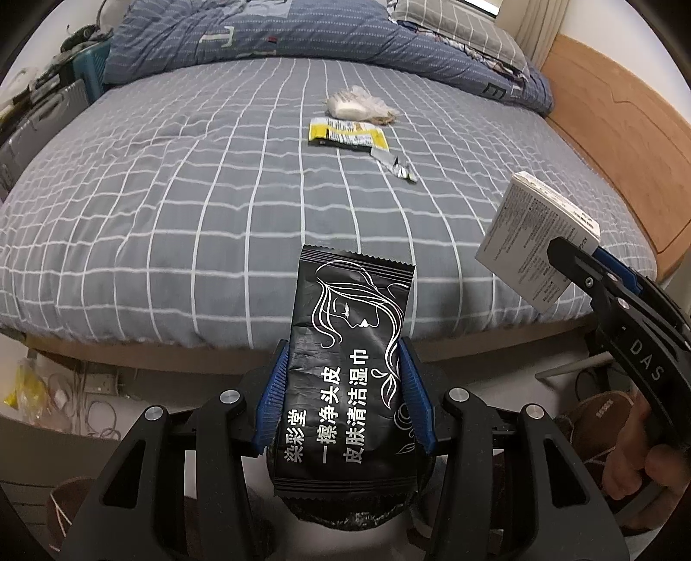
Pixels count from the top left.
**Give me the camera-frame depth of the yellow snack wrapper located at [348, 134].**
~0.332 m.

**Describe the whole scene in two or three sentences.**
A gripper holds a black packet with white print in front of a neatly made bed. A few pieces of litter lie on the bed, with bedding piled at the far side. On the right, a second gripper with a hand near it holds a small white box.

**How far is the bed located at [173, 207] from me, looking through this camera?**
~0.212 m.

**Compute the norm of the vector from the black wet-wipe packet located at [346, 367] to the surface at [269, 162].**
~0.268 m.

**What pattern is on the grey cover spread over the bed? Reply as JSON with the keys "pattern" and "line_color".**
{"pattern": "grid", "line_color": "white"}

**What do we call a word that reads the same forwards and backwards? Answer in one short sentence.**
It is called a palindrome.

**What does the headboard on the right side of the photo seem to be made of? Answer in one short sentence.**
It seems to be made of wood.

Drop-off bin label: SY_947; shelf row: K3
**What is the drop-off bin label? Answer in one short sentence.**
The drop-off bin label is SY_947.

